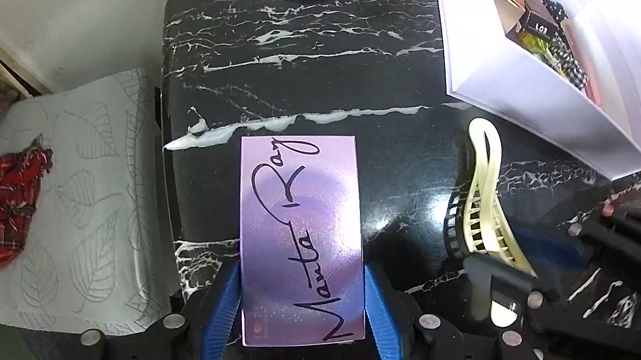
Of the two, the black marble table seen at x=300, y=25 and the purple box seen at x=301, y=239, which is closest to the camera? The purple box is nearer the lens.
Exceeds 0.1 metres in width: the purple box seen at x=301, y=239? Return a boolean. False
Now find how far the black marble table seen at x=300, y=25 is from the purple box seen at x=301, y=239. Roughly 12.7 centimetres in a straight line.
